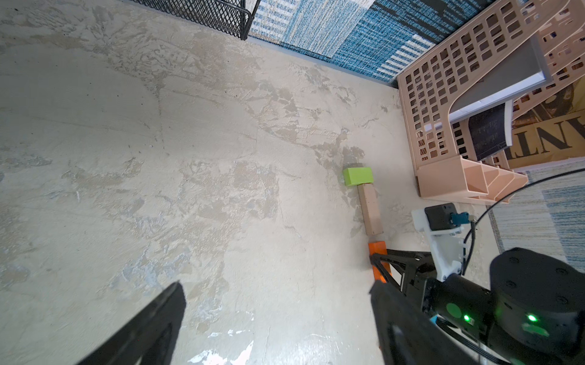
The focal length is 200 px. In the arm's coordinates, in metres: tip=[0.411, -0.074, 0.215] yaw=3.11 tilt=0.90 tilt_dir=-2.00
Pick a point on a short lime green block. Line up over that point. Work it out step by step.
Short lime green block: at (358, 175)
Going straight down, the gripper lands at: (220, 268)
Error right in the image ~ 0.233 m
Error up in the image ~ 0.144 m
Image right, in the arm's axes = (cos(yaw), sin(yaw)) = (cos(3.11), sin(3.11)) = (-1.000, 0.032)
Image up, in the arm's axes = (-sin(yaw), cos(yaw)) = (-0.032, -1.000)
Move = error right * image right + error up * image up = 0.233 * (-1.000, 0.032) + 0.144 * (-0.032, -1.000) = (-0.238, -0.137) m
Goal = tip + move = (0.411, -0.074) + (-0.238, -0.137) = (0.173, -0.211) m
Distance to move = sqrt((-0.238)**2 + (-0.137)**2) = 0.275 m
Already lined up (within 0.02 m)? 0.275 >= 0.02, so no
